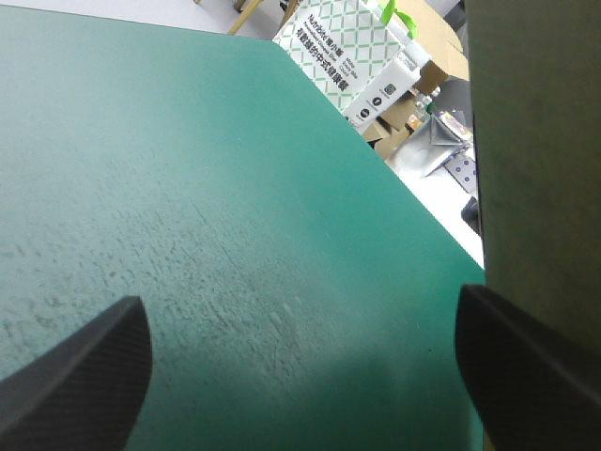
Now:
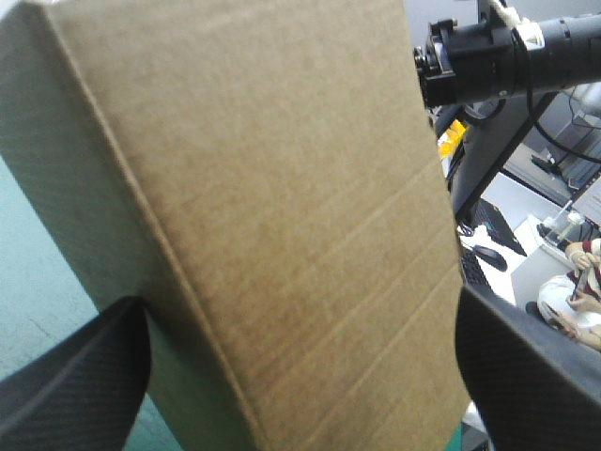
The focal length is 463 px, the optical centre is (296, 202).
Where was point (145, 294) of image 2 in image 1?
moved
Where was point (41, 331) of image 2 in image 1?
[202, 219]
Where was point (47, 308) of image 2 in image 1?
[207, 202]
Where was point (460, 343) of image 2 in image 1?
on the gripper
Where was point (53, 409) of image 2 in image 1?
on the gripper
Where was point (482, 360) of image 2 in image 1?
on the gripper
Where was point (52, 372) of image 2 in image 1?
on the gripper
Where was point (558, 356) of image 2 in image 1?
on the gripper
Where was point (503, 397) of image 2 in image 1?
on the gripper
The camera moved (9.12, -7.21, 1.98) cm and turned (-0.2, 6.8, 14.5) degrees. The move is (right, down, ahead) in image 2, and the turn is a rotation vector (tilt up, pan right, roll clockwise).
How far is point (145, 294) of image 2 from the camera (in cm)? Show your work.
Same point in image 1: it moved, so can't triangulate
Depth: about 11.6 cm
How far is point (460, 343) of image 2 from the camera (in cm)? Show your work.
Same point in image 1: it moves with the camera, so can't triangulate
Depth: about 11.7 cm
